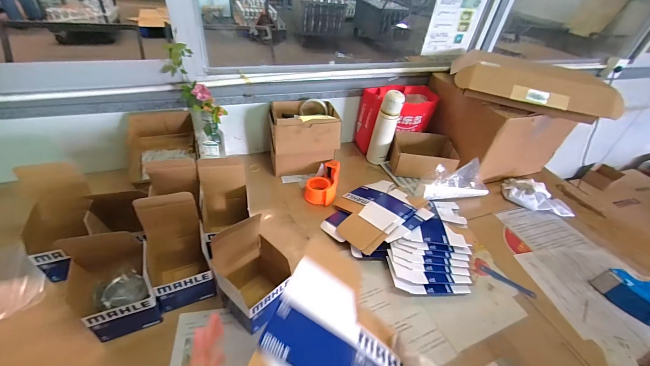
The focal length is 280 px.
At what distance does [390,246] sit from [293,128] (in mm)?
398

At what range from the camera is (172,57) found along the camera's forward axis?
63.8 centimetres

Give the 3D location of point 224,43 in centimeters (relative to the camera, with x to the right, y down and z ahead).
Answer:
(-66.8, -92.3, 187.9)

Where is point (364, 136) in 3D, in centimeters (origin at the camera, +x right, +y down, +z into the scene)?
(13.5, -16.1, 97.8)

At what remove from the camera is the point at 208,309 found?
21.77 inches

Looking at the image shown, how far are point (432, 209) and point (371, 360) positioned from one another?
55.6cm

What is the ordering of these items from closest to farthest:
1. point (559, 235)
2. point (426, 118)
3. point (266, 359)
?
1. point (266, 359)
2. point (559, 235)
3. point (426, 118)

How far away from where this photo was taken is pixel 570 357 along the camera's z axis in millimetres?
564

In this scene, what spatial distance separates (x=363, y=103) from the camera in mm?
942

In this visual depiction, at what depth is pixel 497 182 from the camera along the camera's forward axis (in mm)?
938

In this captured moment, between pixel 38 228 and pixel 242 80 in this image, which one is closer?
pixel 38 228

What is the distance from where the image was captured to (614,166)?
176.5 centimetres

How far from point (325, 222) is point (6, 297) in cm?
63.7

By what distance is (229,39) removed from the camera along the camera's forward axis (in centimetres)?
186.2

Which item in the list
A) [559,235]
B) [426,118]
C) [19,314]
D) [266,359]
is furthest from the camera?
[426,118]

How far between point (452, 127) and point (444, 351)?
2.293 ft

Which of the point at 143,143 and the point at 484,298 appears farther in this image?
the point at 143,143

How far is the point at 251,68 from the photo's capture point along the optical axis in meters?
0.792

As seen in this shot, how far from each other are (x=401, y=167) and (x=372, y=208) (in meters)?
0.207

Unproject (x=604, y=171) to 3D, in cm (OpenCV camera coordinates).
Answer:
(162.2, -6.7, 164.9)

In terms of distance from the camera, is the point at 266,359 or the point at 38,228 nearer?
the point at 266,359

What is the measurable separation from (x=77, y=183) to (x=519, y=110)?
1.077 metres

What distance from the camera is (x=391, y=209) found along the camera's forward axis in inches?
29.68
